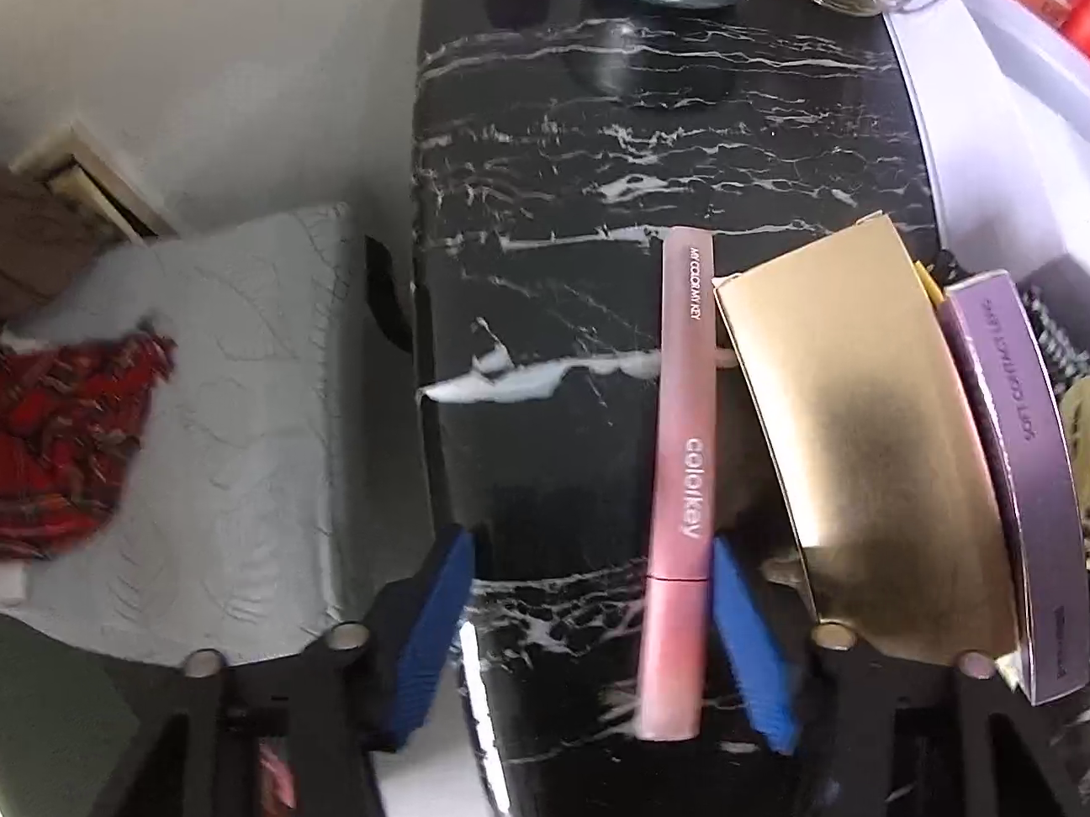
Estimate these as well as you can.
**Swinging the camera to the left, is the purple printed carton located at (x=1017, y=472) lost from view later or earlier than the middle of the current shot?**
Earlier.

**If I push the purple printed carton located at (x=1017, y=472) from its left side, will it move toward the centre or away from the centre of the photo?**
Away from the centre.

